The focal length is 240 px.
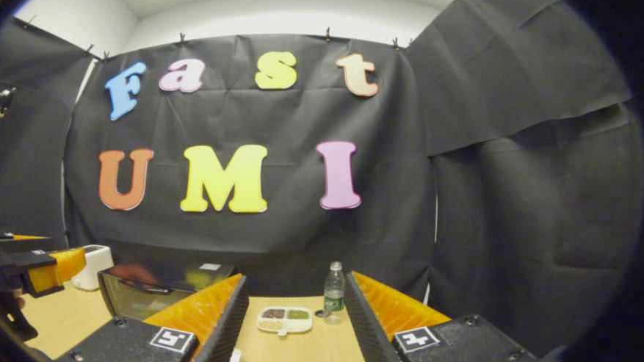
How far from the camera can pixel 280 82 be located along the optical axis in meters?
1.014

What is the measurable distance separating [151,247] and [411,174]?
1206mm

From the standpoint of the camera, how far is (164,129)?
0.872 meters

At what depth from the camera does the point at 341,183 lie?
97.0 cm

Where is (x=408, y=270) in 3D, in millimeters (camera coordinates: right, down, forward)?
(411, 462, 977)

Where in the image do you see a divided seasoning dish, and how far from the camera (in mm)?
(283,319), 591 mm

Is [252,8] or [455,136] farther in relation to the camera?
[252,8]

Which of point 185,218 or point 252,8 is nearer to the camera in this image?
point 185,218

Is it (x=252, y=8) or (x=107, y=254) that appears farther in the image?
(x=252, y=8)

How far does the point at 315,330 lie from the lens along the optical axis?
0.554 m

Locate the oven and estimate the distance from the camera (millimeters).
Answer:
[153, 291], 386 millimeters

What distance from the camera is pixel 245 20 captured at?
107.9cm

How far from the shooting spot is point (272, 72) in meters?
1.015

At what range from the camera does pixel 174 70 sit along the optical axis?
903 mm

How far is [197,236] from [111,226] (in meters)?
0.448

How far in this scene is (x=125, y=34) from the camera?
0.798m

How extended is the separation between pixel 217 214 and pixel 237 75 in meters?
0.746

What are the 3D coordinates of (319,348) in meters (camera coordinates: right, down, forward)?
(0.011, 0.478, 0.460)

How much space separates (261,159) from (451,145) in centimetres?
80.8

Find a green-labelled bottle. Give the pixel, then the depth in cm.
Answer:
(334,292), 61.2 cm
